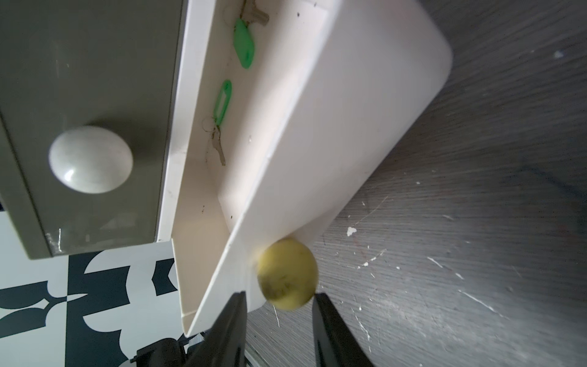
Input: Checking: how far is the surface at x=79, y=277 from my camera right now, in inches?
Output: 21.0 inches.
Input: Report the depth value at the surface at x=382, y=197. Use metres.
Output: 0.166 metres.
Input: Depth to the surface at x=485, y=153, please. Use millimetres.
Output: 117 millimetres.
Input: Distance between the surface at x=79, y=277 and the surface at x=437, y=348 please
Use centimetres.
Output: 75.8 centimetres.
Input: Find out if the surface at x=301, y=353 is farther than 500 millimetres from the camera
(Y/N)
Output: N.
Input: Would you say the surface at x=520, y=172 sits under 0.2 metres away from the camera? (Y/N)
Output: Y.
